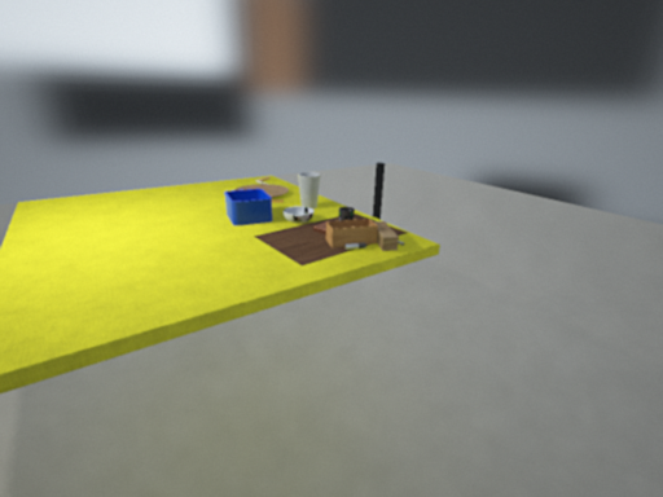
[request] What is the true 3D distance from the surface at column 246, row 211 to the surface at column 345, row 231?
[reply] 11.8 inches.
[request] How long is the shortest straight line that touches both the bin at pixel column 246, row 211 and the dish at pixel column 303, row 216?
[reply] 1.3 inches.
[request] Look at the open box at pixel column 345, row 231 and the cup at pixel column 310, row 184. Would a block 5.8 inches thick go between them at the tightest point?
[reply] Yes.
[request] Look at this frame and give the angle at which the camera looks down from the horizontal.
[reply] 23°.
